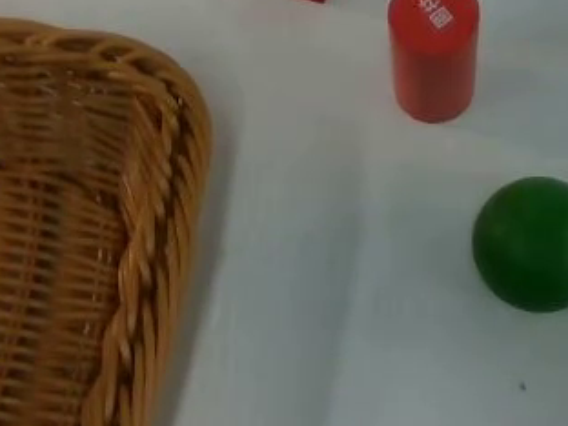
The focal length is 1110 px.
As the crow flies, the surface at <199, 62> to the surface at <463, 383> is 15.3cm.
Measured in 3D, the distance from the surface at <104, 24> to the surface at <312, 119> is 8.8cm.
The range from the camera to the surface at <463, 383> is 36.6cm.
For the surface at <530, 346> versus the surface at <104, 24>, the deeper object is the surface at <104, 24>.
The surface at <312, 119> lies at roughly 40.4cm from the camera.
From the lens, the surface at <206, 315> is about 38.5cm away.
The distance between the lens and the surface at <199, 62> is 41.7cm.
